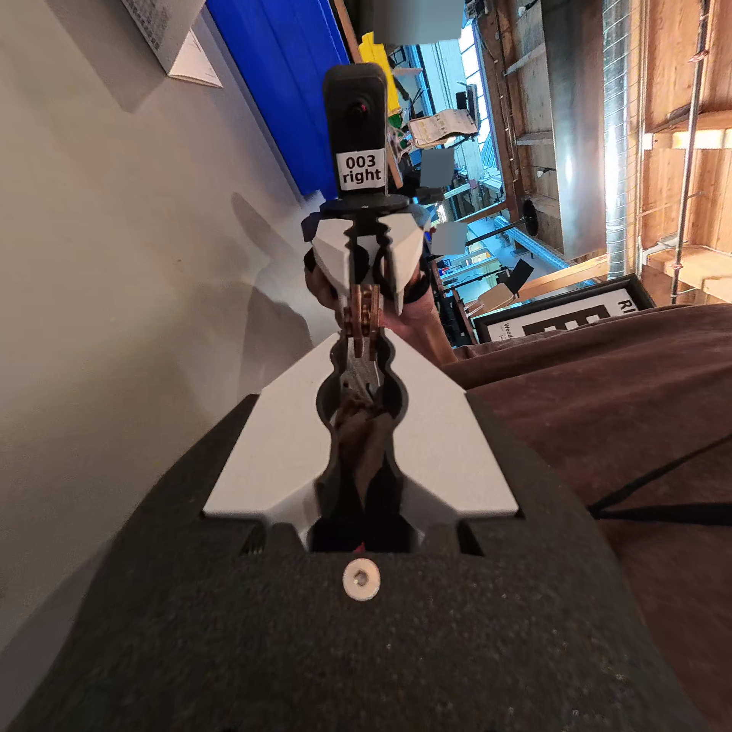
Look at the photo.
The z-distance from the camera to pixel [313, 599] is 4.7 centimetres.
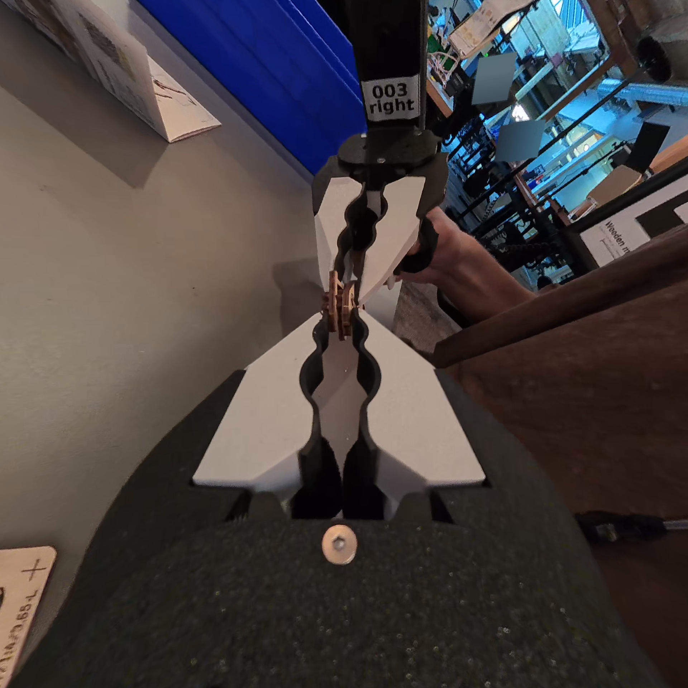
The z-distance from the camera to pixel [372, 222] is 21.8 centimetres.
